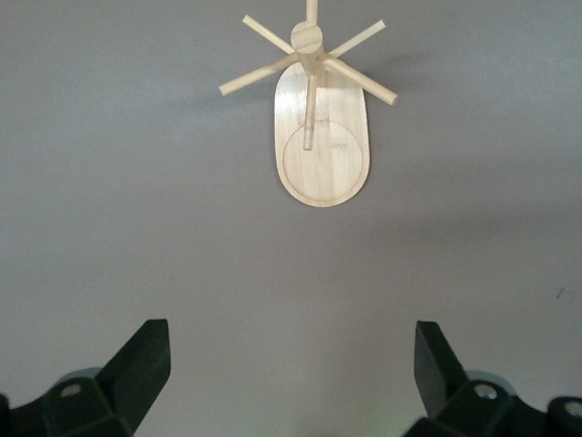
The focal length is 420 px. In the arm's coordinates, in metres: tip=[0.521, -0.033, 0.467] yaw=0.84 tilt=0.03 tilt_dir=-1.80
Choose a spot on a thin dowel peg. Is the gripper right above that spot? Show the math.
Thin dowel peg: pixel (275, 67)
Spot straight below the gripper: (320, 197)
Offset right in the image ≈ -0.032 m
Offset up in the image ≈ 0.146 m
Image right, in the arm's axes = (cos(yaw), sin(yaw)) = (cos(0.84), sin(0.84)) = (0.667, 0.745)
Image up, in the arm's axes = (-sin(yaw), cos(yaw)) = (-0.745, 0.667)
Move = offset right × image right + offset up × image up = -0.032 × (0.667, 0.745) + 0.146 × (-0.745, 0.667) = (-0.130, 0.074) m
Target = tip + move = (0.521, -0.033) + (-0.130, 0.074) = (0.391, 0.041) m
Distance to move = √((-0.130)² + 0.074²) = 0.150 m
Lined up (within 0.02 m)? 0.150 ≥ 0.02, so no
